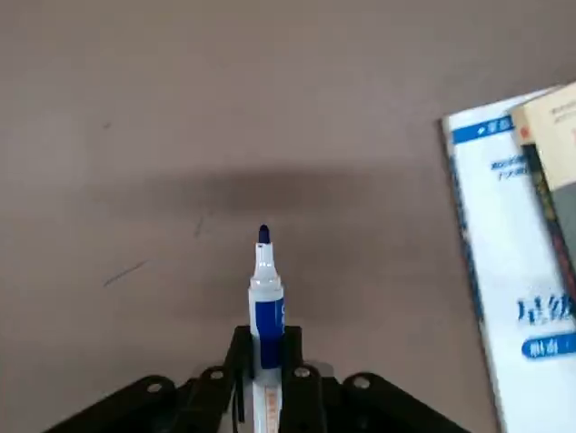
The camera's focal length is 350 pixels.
Query: How far is the spot at pixel 126,35 from me, looking through this camera?
Result: 24.2 centimetres from the camera.
Query: How far is the marker at 263,299 from me, looking through this camera?
Result: 13.7 centimetres from the camera.
Query: How far is the spot at pixel 13,127 from me, looking through this camera?
Result: 26.8 centimetres from the camera.
Query: How far is the spot at pixel 196,337 from me, looking through this camera?
Result: 27.5 centimetres from the camera.
